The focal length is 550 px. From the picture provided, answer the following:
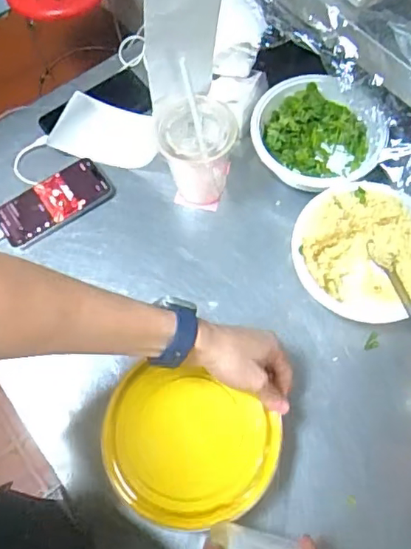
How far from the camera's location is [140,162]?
74.5 cm

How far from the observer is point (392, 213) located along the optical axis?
2.125ft

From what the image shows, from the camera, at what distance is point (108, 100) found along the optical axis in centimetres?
78.6

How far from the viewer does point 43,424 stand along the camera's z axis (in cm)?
62.9

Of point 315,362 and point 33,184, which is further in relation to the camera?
point 33,184

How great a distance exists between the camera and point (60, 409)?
0.634 m

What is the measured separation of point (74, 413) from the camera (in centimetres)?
63.2

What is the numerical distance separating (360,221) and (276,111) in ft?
0.635

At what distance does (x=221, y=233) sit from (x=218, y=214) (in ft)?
0.090

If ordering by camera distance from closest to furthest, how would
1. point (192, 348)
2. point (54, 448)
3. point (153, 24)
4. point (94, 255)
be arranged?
point (192, 348), point (153, 24), point (54, 448), point (94, 255)

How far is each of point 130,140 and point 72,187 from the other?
0.103m

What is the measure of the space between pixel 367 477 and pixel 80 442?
310mm

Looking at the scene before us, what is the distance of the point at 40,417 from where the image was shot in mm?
629

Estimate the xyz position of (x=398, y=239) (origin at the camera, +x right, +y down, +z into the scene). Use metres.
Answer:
(0.231, -0.043, 0.651)

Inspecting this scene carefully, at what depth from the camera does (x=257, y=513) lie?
0.567 meters

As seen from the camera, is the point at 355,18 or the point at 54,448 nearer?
the point at 355,18

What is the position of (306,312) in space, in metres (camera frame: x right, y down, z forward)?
(0.118, 0.044, 0.644)

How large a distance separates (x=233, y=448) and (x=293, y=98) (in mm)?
462

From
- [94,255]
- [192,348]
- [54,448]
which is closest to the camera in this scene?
[192,348]

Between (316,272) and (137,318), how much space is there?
10.08 inches

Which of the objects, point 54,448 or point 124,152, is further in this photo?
point 124,152

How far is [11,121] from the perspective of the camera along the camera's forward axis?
0.797 meters

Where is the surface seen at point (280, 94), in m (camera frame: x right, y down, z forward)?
(0.101, -0.244, 0.727)
